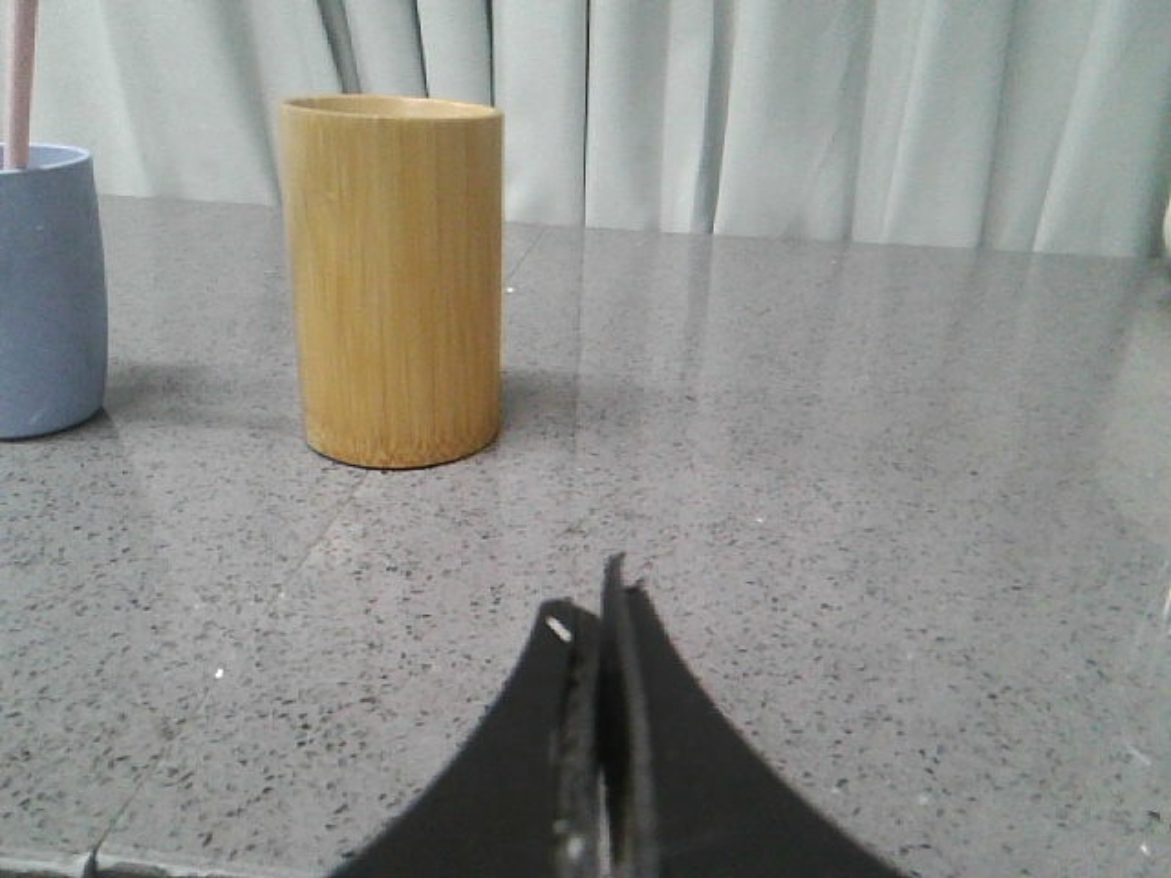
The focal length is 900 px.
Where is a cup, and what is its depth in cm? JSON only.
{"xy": [388, 178], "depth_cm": 30.4}
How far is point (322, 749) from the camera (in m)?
0.219
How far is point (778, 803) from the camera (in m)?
0.070
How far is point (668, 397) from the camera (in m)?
0.427
